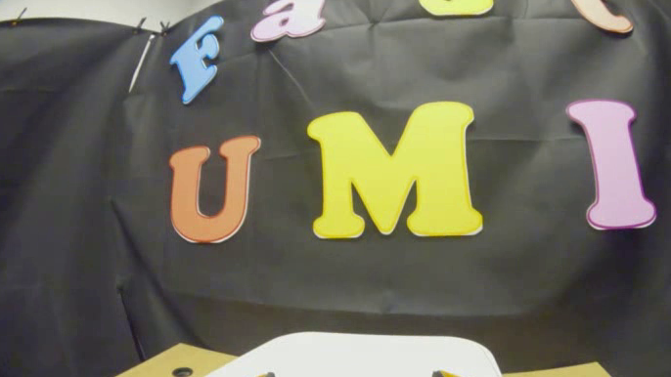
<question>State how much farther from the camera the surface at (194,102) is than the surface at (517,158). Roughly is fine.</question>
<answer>I'd say 334 millimetres.</answer>
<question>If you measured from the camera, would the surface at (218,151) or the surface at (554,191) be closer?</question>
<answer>That's the surface at (554,191).</answer>
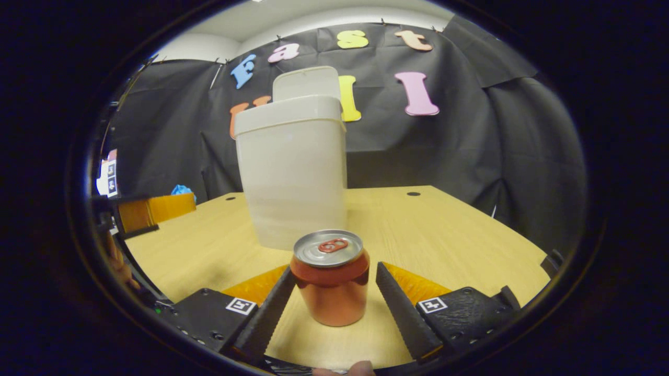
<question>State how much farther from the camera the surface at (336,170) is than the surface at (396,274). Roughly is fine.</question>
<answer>I'd say 150 millimetres.</answer>
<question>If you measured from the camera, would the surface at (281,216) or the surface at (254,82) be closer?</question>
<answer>That's the surface at (281,216).</answer>
